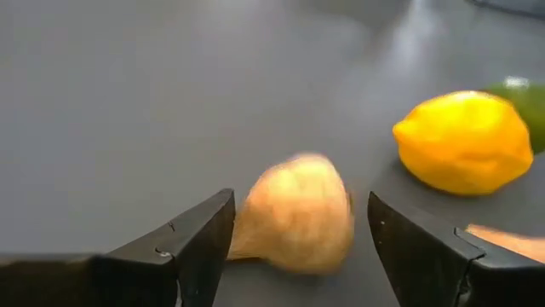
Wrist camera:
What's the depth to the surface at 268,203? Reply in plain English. Somewhere near 10 cm.
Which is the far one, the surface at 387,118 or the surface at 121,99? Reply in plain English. The surface at 387,118, I'd say.
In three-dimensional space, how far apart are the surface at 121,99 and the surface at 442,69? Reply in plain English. Best guess: 24 cm.
